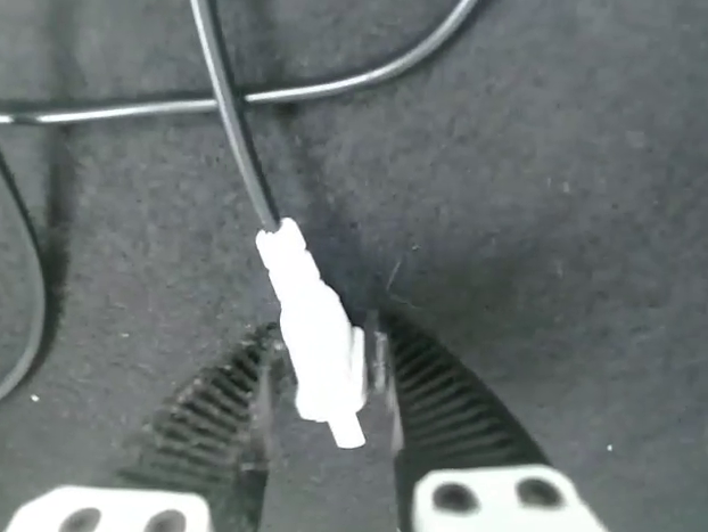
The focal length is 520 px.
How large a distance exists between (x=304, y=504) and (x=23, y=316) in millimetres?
93

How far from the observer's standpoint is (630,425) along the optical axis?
0.441 ft

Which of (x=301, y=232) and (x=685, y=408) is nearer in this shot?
(x=301, y=232)

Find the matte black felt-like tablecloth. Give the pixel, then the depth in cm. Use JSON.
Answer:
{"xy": [557, 166], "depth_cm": 10.1}

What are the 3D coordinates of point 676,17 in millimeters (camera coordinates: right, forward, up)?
(54, 87, 42)

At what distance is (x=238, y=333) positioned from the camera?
0.124m

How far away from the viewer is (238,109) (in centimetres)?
9.2

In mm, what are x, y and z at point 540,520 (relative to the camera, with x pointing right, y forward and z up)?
(26, 74, -36)

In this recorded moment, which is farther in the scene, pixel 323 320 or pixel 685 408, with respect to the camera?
pixel 685 408

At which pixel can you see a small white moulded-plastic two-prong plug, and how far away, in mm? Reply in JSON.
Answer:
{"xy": [314, 342], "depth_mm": 110}

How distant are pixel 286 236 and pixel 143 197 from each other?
0.031 meters

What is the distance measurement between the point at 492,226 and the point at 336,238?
33 mm

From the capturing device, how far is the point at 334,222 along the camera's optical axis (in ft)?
0.357

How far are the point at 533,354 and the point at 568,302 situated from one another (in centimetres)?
1.6

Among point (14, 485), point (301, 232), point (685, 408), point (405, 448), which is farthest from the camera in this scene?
point (14, 485)

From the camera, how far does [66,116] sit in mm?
98

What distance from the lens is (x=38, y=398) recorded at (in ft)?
0.453

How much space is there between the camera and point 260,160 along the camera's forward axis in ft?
0.336

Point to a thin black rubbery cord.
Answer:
(231, 119)

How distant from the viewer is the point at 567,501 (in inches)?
3.00
